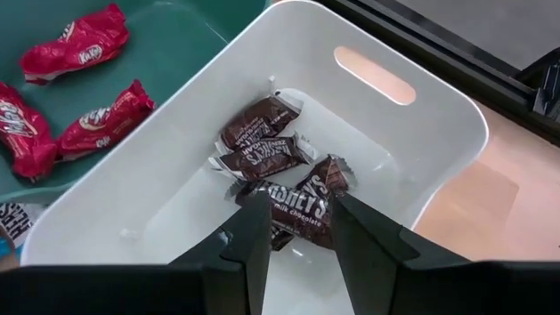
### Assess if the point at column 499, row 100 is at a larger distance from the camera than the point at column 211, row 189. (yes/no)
yes

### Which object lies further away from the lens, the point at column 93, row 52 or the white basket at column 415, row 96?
the point at column 93, row 52

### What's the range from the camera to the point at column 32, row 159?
about 180 millimetres

